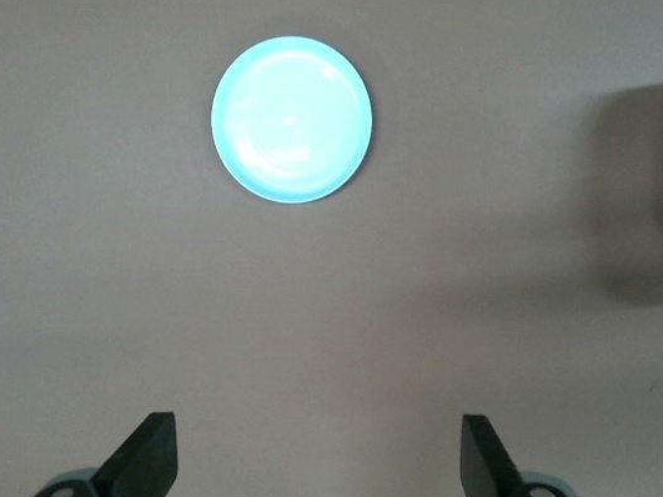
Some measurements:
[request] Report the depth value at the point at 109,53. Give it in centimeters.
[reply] Approx. 58.3 cm.
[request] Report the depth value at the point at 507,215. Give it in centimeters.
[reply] Approx. 56.9 cm.
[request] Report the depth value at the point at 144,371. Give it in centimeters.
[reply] Approx. 63.4 cm.
